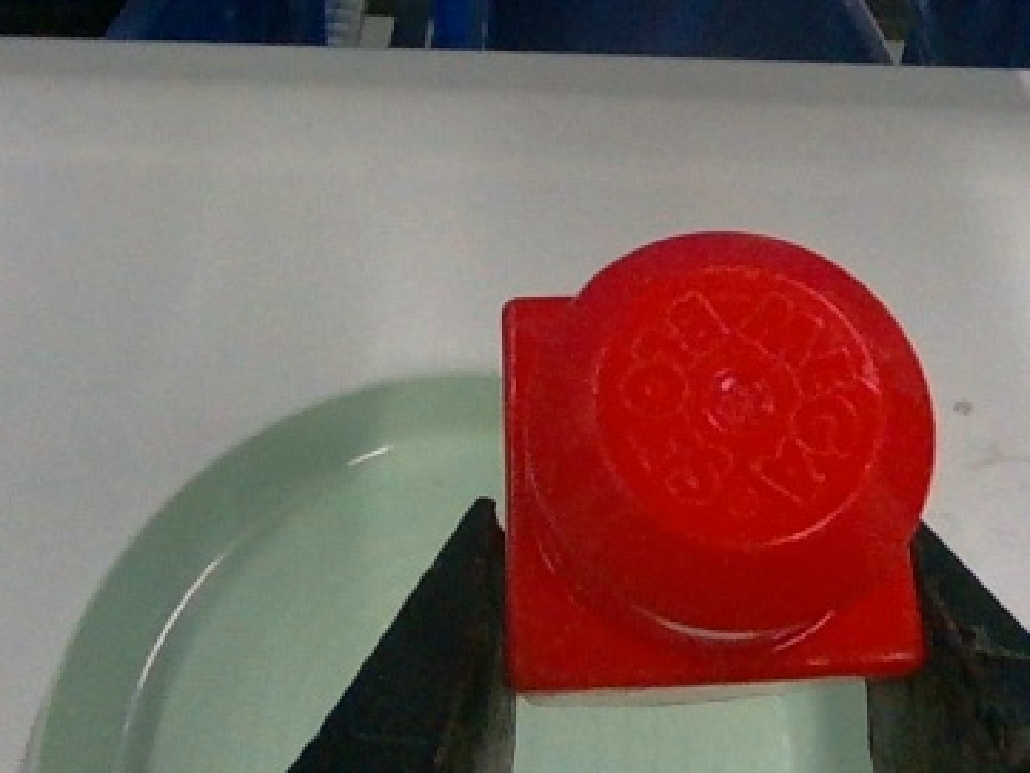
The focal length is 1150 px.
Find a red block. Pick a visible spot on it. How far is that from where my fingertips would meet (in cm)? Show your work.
Where the fingertips would meet: pixel (691, 534), depth: about 10.1 cm
Red block: pixel (711, 463), depth: about 7.4 cm
Forward = object depth - fingertip depth = 7.4 - 10.1 = -2.7 cm
Right of the fingertips: about -0.1 cm
Down from the fingertips: about -1.1 cm
Distance = sqrt(forward^2 + right^2 + down^2) = sqrt((-2.7)^2 + (-0.1)^2 + (-1.1)^2) = 2.9 cm
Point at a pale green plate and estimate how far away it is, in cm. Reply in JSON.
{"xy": [198, 683], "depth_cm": 25.9}
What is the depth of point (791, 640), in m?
0.082
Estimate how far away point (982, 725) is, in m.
0.074
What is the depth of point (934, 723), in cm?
8.1
